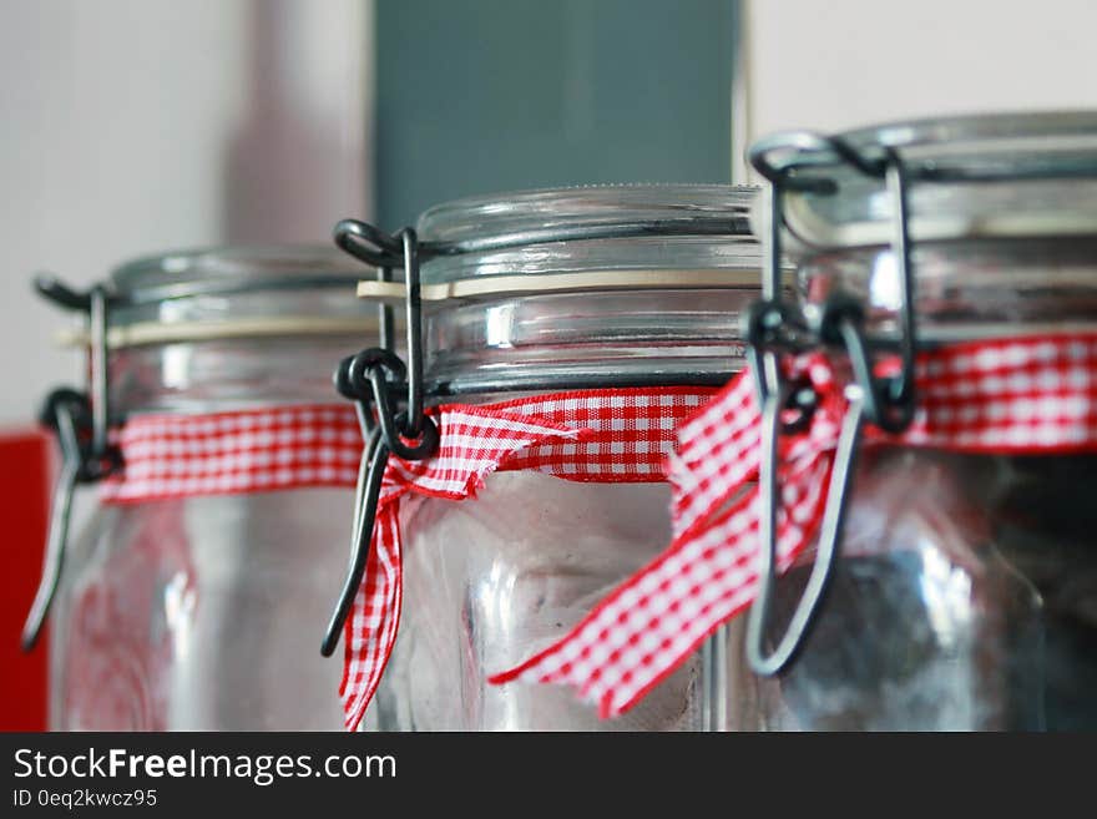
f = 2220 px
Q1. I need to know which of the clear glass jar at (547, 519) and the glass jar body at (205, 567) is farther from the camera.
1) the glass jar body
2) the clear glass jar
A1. 1) the glass jar body

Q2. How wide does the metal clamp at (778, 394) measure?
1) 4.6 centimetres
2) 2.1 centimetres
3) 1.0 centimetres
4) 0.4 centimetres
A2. 2) 2.1 centimetres

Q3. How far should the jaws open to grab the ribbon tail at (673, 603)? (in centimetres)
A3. 1.3 centimetres

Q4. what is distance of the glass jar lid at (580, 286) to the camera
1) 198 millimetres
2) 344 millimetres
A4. 2) 344 millimetres

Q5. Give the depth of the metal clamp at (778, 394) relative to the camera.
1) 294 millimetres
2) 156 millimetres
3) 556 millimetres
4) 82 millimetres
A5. 1) 294 millimetres

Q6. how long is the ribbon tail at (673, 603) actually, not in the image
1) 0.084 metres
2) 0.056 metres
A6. 2) 0.056 metres

